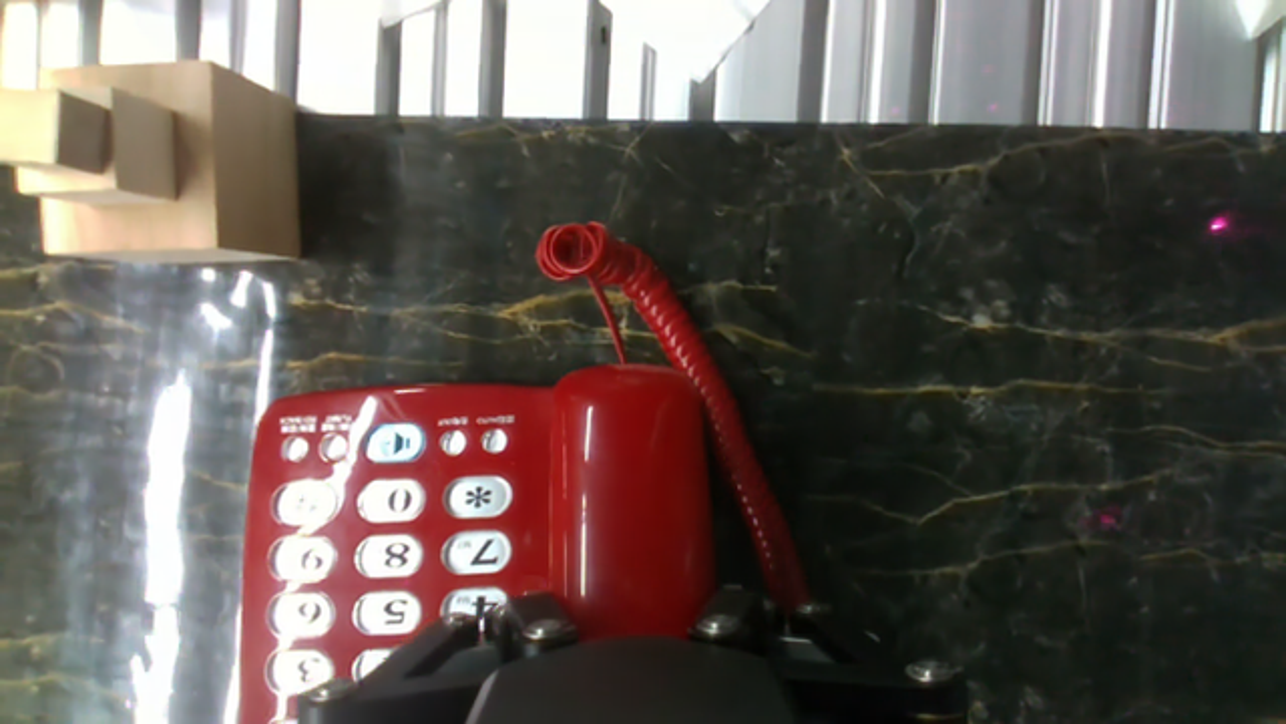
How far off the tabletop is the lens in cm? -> 34.0 centimeters
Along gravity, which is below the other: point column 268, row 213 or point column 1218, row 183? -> point column 1218, row 183
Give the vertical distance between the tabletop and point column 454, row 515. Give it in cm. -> 3.5 centimeters
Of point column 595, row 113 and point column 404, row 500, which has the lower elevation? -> point column 595, row 113
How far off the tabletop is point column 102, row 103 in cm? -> 9.3 centimeters
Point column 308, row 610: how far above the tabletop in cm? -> 4.1 centimeters
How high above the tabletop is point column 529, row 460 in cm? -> 2.9 centimeters
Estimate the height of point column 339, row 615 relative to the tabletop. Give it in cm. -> 4.2 centimeters
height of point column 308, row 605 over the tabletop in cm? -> 4.1 centimeters
